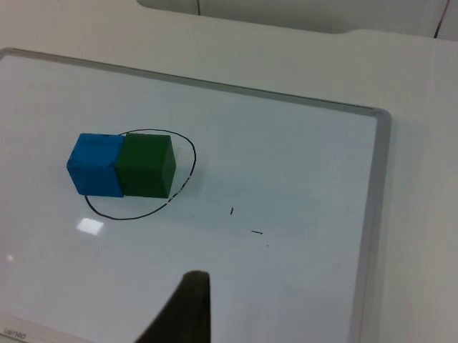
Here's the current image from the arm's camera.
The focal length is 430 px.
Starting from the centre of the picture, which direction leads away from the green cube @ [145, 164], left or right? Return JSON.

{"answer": "right"}

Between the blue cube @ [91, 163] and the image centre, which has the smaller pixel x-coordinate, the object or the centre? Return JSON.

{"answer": "the object"}

